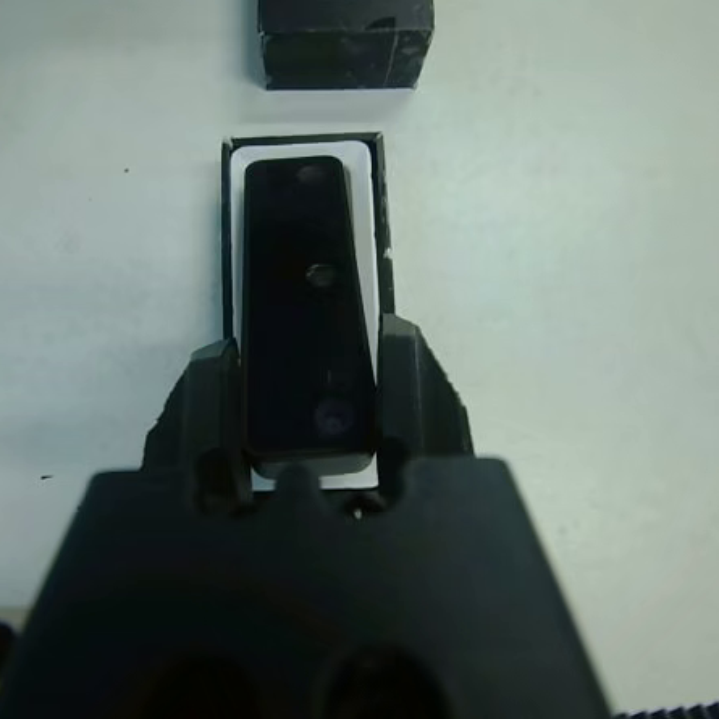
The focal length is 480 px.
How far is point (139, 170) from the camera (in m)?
0.166
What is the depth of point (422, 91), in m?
0.170
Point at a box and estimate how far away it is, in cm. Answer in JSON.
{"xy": [344, 8], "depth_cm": 14.6}
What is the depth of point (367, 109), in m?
0.169
